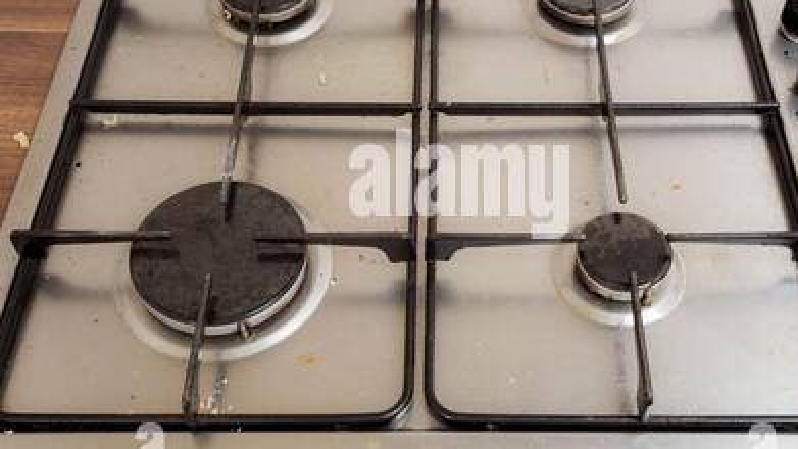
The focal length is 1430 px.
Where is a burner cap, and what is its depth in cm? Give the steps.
Pixel: (219, 258)
Endpoints: (131, 278), (303, 233)
Span in pixels = sqrt((303 - 131)^2 + (278 - 233)^2) = 178 px
Real span: about 9.9 cm
Distance = focal length * real span / span in pixels = 1430 * 9.9 / 178 = 79.5 cm
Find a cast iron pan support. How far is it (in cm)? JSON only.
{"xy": [643, 390], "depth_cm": 75.0}
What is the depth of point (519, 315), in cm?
81.0
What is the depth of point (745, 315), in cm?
81.0
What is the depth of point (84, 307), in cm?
80.9
